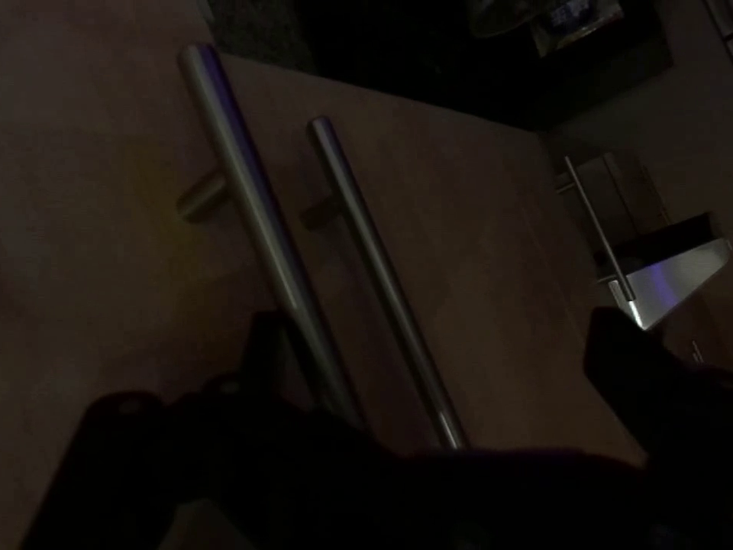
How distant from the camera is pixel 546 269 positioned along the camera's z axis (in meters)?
0.561

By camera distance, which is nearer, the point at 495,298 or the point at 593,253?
the point at 495,298

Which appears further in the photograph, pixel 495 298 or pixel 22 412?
pixel 495 298

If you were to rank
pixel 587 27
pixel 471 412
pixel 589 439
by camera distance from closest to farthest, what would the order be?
pixel 471 412, pixel 589 439, pixel 587 27

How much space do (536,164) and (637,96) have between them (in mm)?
1708

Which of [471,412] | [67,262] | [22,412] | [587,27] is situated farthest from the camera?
[587,27]

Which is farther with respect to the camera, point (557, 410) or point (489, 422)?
point (557, 410)

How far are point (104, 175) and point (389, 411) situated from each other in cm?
15.5

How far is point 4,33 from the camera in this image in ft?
0.539

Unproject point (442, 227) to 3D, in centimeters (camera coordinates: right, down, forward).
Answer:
(5.2, -3.3, 38.9)

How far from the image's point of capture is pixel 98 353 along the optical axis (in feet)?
0.495

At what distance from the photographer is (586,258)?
73.1 cm

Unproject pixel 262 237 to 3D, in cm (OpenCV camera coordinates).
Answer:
(-2.9, -1.0, 15.2)

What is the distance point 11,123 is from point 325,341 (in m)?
0.109

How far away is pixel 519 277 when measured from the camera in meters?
0.484

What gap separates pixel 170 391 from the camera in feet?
0.540

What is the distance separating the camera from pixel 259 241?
152mm

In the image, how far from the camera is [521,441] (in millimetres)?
363

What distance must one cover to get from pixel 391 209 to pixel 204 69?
191 millimetres

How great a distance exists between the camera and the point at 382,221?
32.1 cm

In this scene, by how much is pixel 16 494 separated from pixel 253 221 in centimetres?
8.6

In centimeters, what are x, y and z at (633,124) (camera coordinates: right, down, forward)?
(98.5, -55.9, 213.7)

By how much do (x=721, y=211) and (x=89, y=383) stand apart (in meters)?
2.342
